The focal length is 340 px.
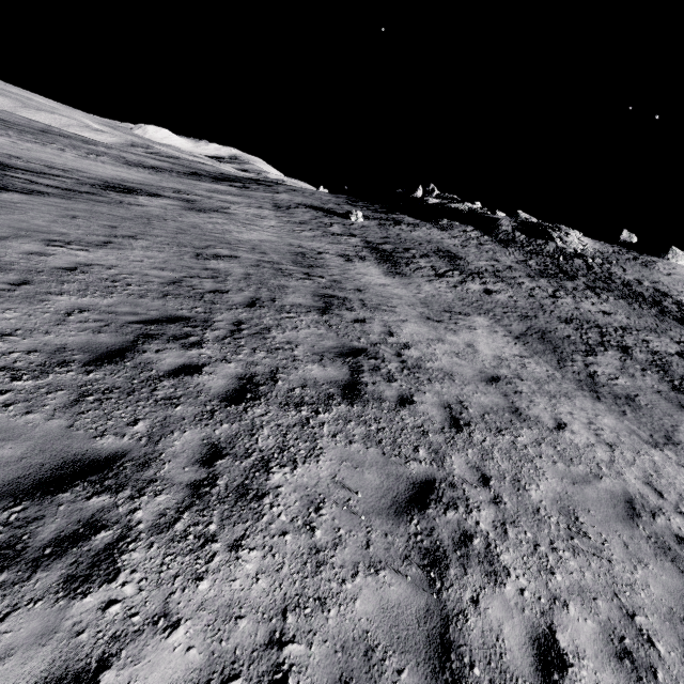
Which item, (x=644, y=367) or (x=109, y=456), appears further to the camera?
(x=644, y=367)

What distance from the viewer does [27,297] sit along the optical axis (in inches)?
249

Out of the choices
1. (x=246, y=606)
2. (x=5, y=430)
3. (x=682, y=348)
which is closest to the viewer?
(x=246, y=606)

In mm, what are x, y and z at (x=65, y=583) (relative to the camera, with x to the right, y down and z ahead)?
(-2198, 1917, 2721)

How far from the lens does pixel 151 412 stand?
466 cm

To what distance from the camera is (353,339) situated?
29.6 ft

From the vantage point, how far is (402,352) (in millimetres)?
9281

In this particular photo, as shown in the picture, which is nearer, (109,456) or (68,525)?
(68,525)

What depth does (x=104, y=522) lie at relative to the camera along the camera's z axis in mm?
3213

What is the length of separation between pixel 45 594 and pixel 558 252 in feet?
157

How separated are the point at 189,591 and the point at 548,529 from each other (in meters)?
4.70

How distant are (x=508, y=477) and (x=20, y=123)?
59152mm

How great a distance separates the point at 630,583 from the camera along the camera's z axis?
444cm

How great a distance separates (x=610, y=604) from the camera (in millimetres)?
4074

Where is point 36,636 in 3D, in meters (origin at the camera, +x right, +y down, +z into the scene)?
(-2.15, 2.07, 2.40)

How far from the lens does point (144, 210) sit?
16.0 meters

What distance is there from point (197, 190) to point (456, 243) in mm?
24810

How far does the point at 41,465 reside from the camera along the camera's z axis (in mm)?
3547

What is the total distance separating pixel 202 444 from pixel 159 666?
7.34 ft

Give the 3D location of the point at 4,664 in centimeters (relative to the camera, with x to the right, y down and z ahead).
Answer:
(-221, 212, 225)

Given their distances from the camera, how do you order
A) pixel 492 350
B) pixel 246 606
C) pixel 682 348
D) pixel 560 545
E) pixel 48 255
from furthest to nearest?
pixel 682 348 → pixel 492 350 → pixel 48 255 → pixel 560 545 → pixel 246 606

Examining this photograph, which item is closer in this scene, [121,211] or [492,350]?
[492,350]

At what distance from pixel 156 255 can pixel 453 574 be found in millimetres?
10981
